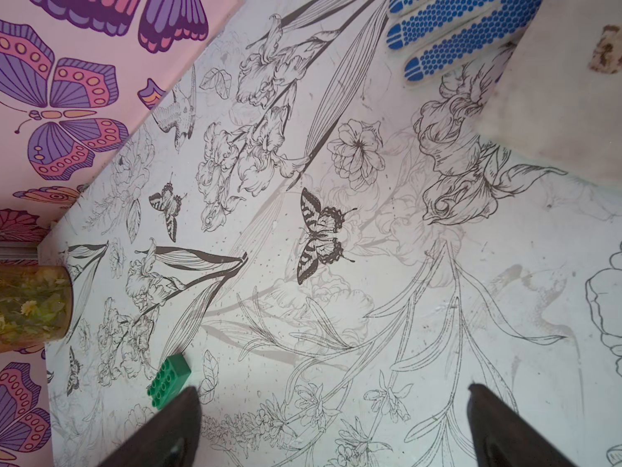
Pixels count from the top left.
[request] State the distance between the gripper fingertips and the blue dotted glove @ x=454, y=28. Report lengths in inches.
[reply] 10.2 inches
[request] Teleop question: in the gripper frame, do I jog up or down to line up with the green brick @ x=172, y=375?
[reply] Down
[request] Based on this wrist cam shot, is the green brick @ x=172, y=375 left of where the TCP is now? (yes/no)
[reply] Yes
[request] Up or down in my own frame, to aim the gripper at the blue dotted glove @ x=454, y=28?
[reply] Up
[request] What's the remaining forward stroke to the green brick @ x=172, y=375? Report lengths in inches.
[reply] 7.2 inches
